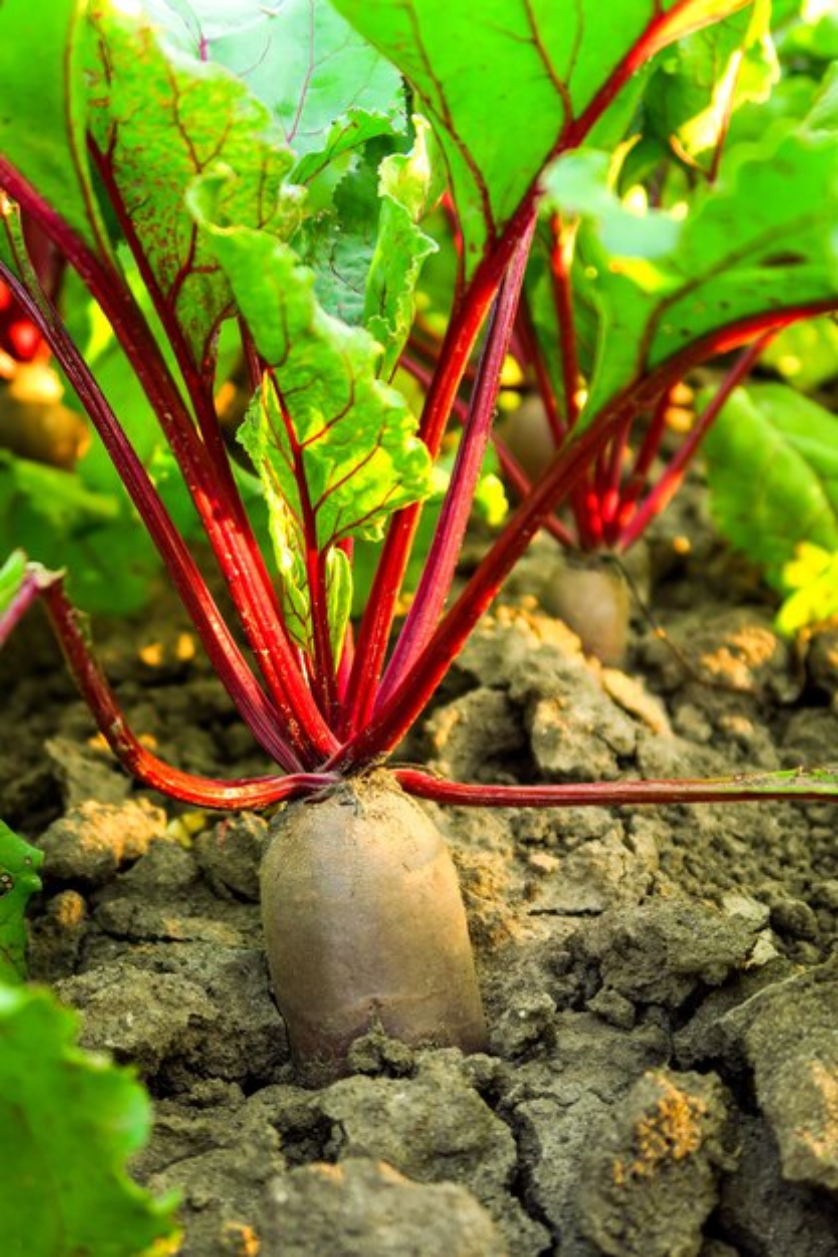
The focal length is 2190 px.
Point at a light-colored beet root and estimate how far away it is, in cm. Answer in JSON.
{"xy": [366, 926], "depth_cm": 67.1}
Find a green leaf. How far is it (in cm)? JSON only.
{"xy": [312, 410], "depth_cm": 64.9}
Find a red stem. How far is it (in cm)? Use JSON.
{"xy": [222, 503], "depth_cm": 68.8}
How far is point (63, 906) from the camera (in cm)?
74.9
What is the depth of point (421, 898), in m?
0.679
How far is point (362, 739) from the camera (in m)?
0.688
